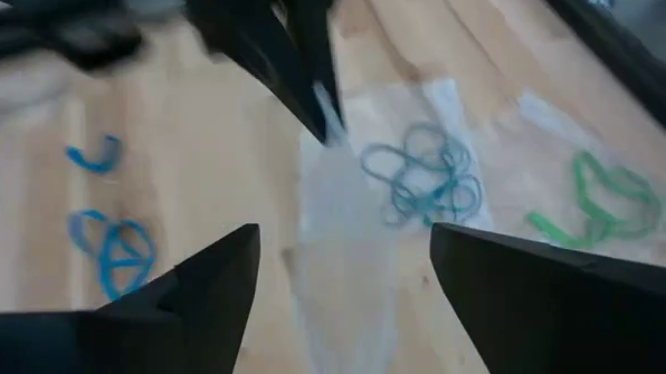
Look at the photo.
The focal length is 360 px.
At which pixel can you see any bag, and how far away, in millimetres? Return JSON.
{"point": [335, 213], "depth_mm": 312}

